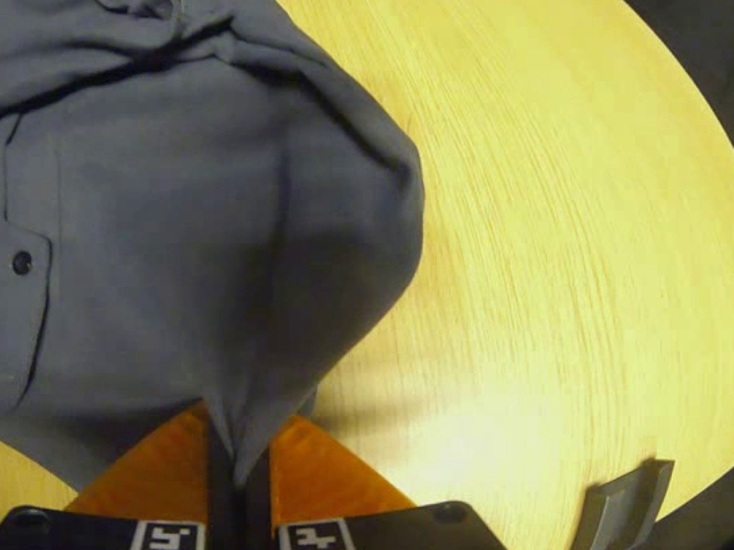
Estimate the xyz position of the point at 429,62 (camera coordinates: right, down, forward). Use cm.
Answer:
(4.7, -14.3, 23.8)

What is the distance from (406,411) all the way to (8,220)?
231mm

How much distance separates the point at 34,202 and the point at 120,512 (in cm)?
19.4

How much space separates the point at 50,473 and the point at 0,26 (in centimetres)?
33.1

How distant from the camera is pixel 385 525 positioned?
0.08 m

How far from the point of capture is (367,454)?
177mm

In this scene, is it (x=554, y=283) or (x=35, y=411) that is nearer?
(x=35, y=411)

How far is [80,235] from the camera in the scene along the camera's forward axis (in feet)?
0.58

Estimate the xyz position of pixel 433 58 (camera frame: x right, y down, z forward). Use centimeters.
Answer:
(5.1, -14.7, 24.0)

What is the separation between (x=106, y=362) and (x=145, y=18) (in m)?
0.22

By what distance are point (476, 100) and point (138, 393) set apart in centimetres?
24.7

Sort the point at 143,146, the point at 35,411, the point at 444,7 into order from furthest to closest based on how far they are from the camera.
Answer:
the point at 444,7, the point at 143,146, the point at 35,411

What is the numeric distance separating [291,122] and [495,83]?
0.13 metres

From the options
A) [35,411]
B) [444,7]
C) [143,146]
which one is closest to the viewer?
[35,411]

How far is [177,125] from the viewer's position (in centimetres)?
20.2

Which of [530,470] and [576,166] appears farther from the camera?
[576,166]

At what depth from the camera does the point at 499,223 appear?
212mm

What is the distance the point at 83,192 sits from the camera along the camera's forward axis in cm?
18.5

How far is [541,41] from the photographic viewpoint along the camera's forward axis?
256mm

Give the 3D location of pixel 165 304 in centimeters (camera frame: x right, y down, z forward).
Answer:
(-8.7, 1.7, 17.5)

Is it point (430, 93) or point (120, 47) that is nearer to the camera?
point (120, 47)

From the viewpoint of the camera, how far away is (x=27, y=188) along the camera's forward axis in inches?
7.08

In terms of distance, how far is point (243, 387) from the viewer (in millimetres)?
168
